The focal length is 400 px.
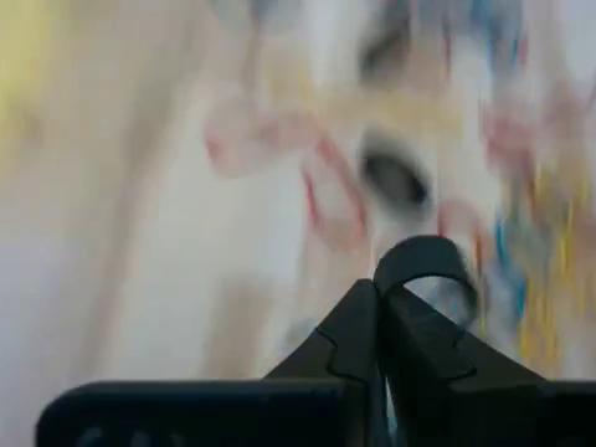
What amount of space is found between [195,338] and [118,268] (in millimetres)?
60

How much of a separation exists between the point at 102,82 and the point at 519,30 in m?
0.350

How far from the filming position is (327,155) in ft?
0.914

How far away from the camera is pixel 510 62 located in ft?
1.084

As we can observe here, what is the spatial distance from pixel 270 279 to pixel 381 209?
0.287ft

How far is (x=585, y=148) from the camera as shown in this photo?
299mm

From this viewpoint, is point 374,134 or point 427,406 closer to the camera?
point 427,406

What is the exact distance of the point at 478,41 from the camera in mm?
336

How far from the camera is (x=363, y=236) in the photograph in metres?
0.256

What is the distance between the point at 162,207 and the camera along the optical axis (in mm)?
255

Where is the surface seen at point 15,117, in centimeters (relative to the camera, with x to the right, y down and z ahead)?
(-17.6, -6.7, 27.2)

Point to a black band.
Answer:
[428, 270]

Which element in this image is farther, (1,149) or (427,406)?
(1,149)

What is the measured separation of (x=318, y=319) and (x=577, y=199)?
21.5 cm

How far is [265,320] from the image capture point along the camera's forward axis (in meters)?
0.232

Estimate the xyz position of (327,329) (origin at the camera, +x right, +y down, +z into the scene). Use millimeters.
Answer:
(6, 20, 75)

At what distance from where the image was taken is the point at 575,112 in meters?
0.313
